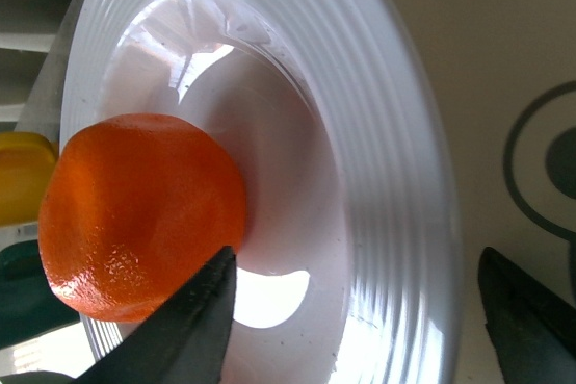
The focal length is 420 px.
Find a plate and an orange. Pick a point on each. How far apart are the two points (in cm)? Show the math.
Plate: at (245, 54), depth ≈ 14.8 cm
Orange: at (145, 200), depth ≈ 12.3 cm
Gap in the image plane ≈ 5.6 cm
Depth gap = 14.8 - 12.3 = 2.5 cm
Straight-line distance = sqrt(gap in the image plane^2 + depth gap^2) = sqrt(5.6^2 + 2.5^2) = 6.1 cm
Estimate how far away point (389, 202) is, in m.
0.087
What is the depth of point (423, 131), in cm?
8.1
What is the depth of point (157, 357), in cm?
6.4
